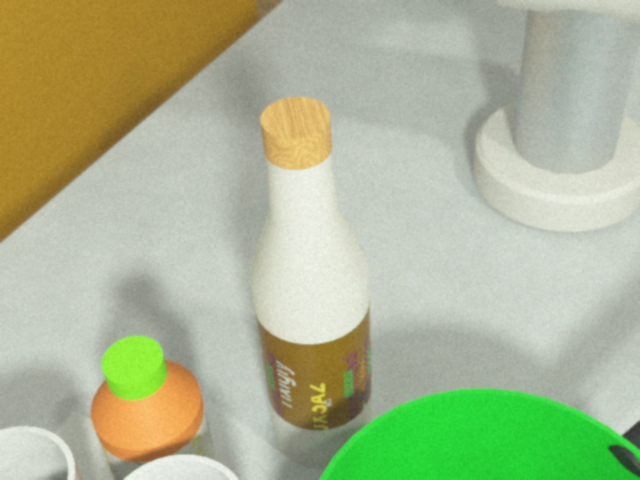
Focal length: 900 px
- distance camera to the bottle near (147,408): 44cm
- Euclidean pixel (58,318)–the bottle near (147,408): 21cm
- pixel (524,379) depth estimate: 56cm
- pixel (535,374)/pixel (509,214) closer to camera: pixel (535,374)
